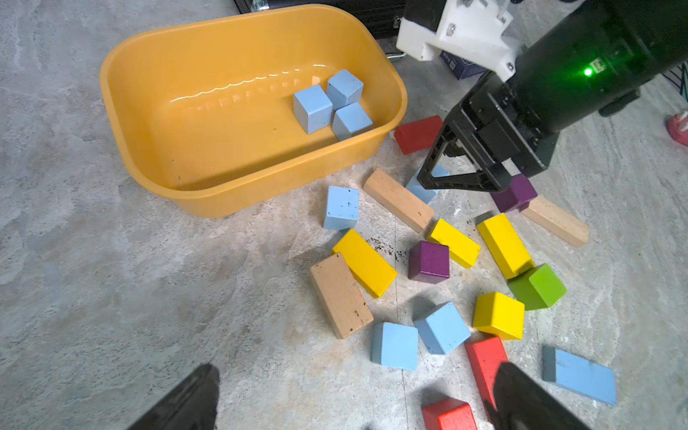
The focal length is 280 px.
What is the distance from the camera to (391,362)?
0.212 metres

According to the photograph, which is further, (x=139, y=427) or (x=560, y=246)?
(x=560, y=246)

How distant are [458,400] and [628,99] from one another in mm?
225

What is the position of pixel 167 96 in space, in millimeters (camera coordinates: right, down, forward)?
(-178, -112, 288)

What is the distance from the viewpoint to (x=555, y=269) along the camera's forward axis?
298 millimetres

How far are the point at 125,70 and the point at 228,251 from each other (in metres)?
0.167

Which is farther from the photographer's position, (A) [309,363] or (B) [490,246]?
(B) [490,246]

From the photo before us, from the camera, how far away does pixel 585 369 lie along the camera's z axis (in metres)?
0.246

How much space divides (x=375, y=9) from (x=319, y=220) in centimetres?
25.7

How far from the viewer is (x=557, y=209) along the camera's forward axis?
309 millimetres

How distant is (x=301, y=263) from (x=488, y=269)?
193mm

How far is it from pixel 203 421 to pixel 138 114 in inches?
10.46

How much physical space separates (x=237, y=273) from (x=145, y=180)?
0.319 feet

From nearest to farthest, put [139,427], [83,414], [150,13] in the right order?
[139,427]
[83,414]
[150,13]

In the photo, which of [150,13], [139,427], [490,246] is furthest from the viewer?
[150,13]

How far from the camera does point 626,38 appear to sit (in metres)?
0.131

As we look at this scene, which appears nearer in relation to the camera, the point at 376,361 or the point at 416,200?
the point at 376,361

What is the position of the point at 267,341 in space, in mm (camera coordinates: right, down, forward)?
(-63, 98, 233)

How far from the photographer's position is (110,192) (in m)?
0.259

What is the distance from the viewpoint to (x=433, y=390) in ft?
0.775

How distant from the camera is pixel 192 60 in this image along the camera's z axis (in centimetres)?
27.8

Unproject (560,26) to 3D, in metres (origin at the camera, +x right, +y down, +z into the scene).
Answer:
(0.128, -0.104, 0.158)

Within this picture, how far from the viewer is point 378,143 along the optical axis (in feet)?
0.903
